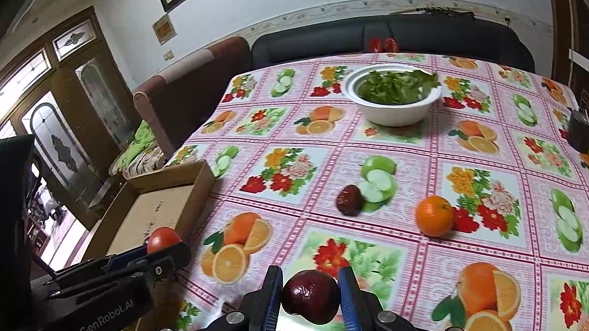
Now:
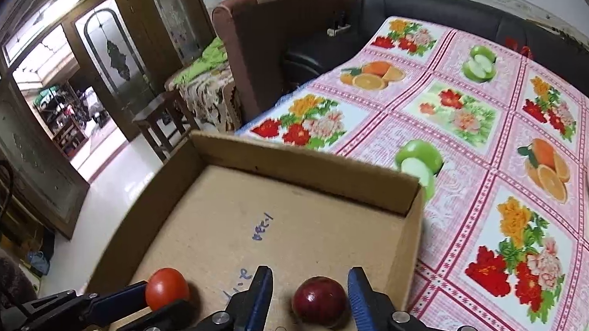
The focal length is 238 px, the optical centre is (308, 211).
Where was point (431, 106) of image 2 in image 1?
[244, 126]
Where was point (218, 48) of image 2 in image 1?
[147, 128]
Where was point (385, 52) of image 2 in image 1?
[228, 104]
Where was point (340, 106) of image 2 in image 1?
[197, 146]
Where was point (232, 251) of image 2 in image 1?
[147, 219]
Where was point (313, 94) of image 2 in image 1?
[187, 145]
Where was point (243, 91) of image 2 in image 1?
hidden
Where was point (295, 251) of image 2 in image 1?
[169, 209]
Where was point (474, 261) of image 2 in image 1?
[245, 184]
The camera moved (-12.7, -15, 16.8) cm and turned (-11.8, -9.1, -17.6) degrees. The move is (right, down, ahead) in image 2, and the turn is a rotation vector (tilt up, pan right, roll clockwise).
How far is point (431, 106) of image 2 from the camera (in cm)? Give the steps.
In image 1: (244, 126)
Lens distortion: too large to triangulate
Depth ≈ 21.7 cm
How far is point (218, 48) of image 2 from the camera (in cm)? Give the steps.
In image 1: (147, 128)
Lens distortion: too large to triangulate
Depth ≈ 166.5 cm
